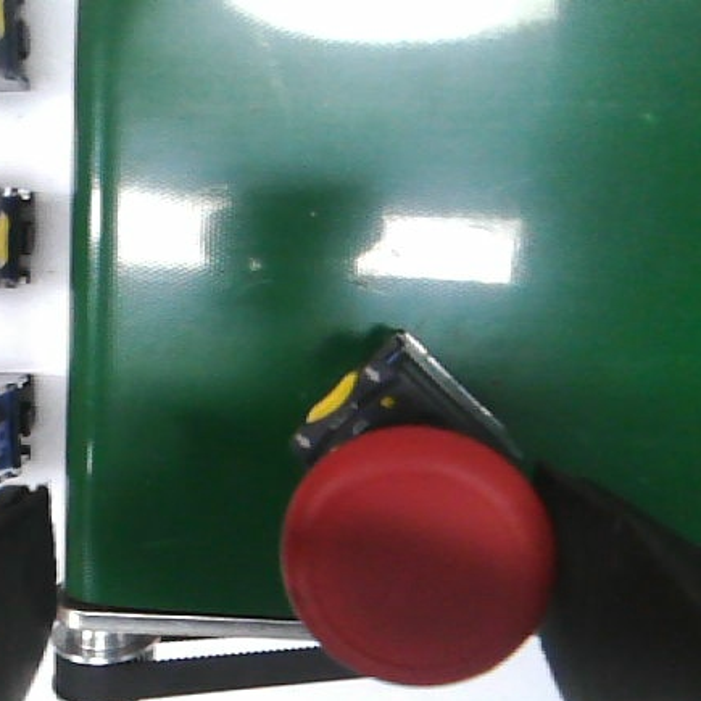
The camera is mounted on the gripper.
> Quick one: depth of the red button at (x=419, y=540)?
The depth is 10.8 cm.
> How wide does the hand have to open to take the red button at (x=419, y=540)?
roughly 3.7 cm
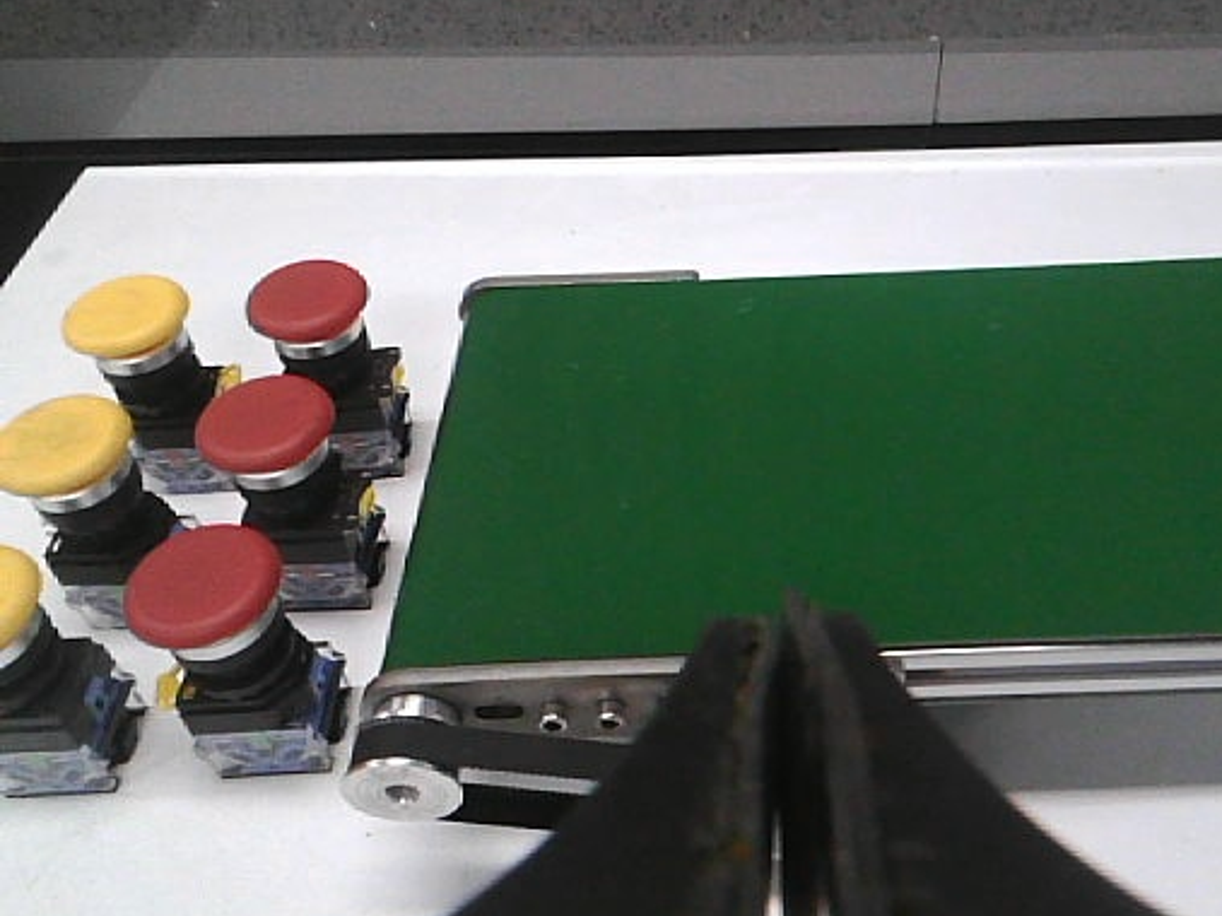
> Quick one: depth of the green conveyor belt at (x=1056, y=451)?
The depth is 33.7 cm.
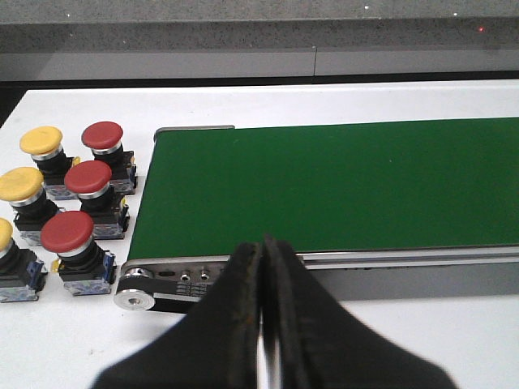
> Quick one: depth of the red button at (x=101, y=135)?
The depth is 38.4 cm.
